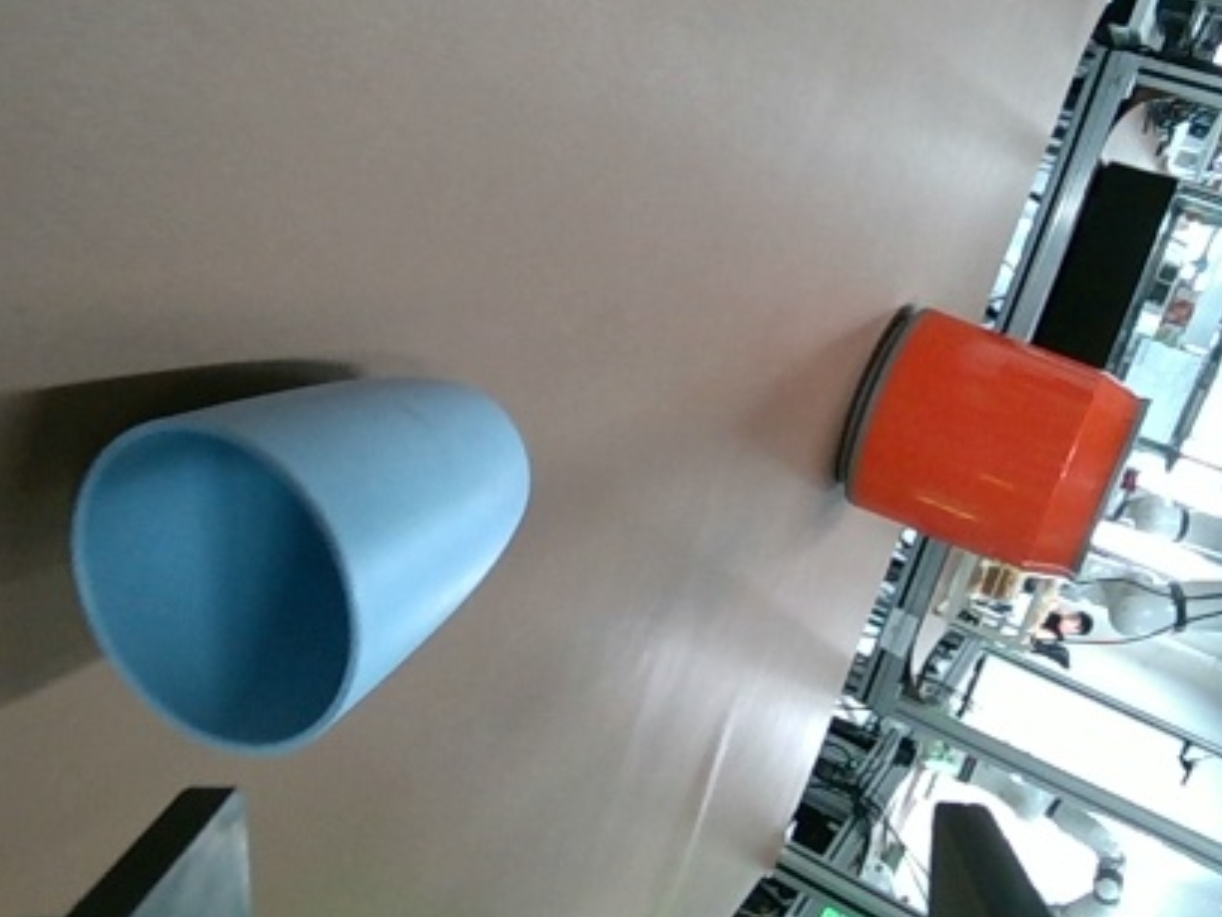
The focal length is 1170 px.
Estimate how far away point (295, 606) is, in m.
0.31
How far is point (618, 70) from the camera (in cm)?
40.8
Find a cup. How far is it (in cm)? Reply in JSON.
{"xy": [304, 555], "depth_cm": 31.7}
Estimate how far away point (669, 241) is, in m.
0.50
